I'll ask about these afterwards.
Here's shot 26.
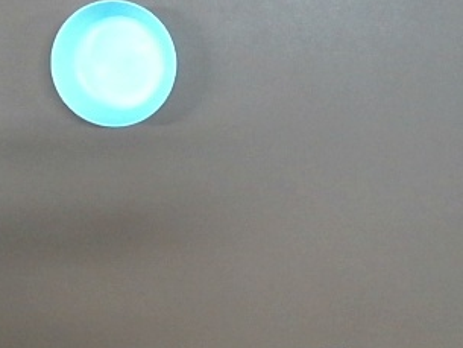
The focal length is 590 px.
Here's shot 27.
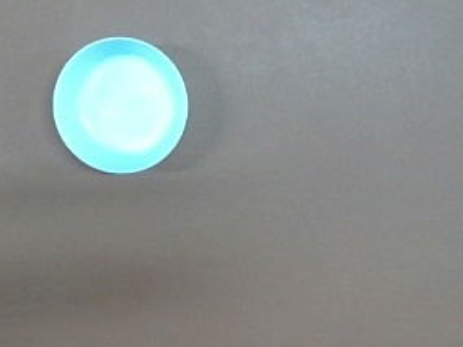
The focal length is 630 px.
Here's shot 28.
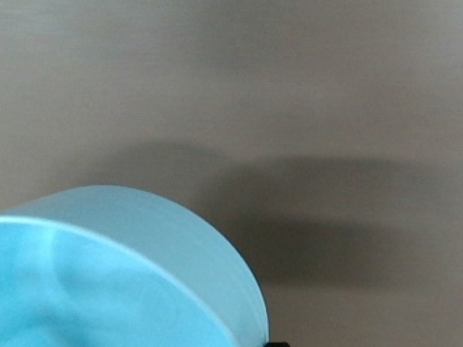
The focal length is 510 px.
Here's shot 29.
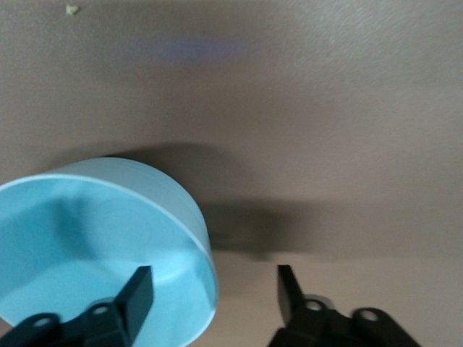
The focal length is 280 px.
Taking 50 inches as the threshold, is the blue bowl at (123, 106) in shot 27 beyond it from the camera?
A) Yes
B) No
B)
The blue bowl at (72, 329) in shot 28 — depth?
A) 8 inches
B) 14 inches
A)
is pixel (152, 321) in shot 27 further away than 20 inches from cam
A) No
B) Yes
B)
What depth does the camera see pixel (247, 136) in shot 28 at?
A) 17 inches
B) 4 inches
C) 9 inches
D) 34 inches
C)
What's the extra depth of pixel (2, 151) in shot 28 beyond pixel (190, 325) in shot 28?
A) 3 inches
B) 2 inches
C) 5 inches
A)
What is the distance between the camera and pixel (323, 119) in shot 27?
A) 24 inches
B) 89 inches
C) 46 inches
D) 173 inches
A)
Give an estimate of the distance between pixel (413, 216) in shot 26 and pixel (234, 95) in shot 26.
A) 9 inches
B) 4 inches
A)
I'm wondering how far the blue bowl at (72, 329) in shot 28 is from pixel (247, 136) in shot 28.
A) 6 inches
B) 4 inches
B)
